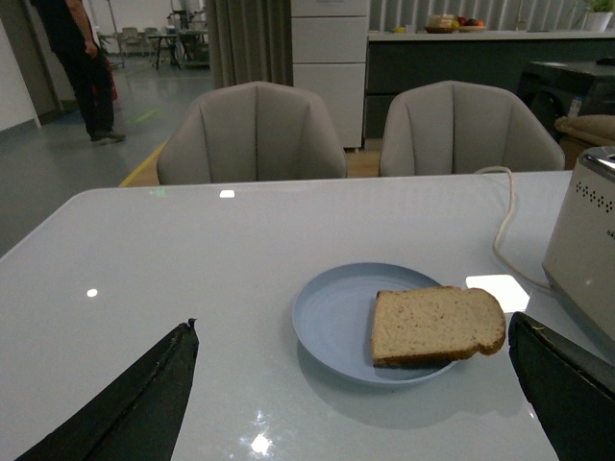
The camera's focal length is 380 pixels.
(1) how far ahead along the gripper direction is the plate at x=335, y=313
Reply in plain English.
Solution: In the pointing direction, the distance still to close between the jaws and the plate at x=335, y=313 is 28.4 centimetres.
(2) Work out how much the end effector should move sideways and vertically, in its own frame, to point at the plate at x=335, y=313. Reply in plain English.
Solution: Aligning the claw with the plate at x=335, y=313 in the end effector's frame takes 2.6 centimetres to the right and 24.9 centimetres down.
